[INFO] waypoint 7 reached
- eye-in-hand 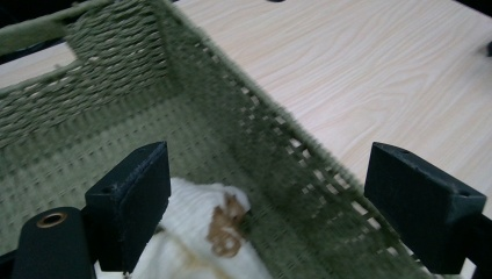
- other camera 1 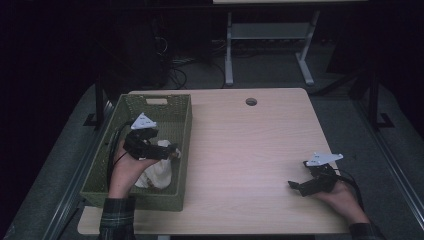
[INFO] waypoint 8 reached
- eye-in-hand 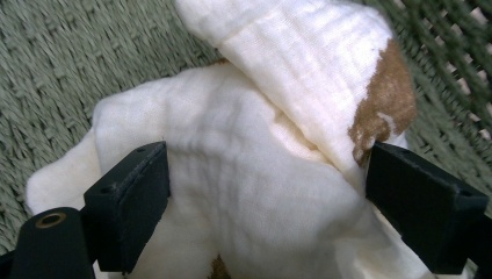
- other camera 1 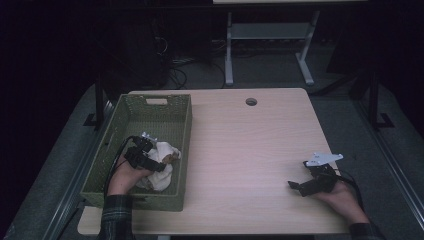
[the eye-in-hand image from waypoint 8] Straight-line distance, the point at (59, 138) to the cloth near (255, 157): 4.2 in.
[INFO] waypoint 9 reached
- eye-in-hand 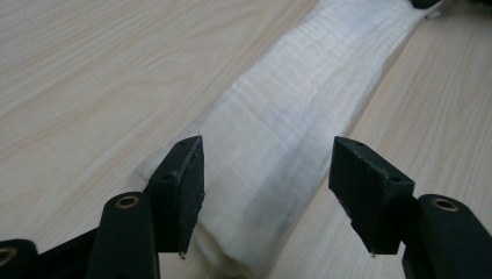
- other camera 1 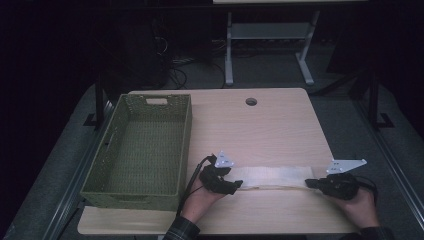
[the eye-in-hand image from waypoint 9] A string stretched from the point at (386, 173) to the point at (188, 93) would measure 5.0 in.
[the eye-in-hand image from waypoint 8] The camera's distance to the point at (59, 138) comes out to 5.0 in.
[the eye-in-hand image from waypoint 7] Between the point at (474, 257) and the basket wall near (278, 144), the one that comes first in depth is the point at (474, 257).
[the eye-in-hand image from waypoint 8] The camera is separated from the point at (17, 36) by 5.2 in.
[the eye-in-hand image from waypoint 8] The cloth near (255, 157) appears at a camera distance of 3.4 in.
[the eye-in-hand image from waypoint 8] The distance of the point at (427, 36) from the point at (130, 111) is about 5.6 in.
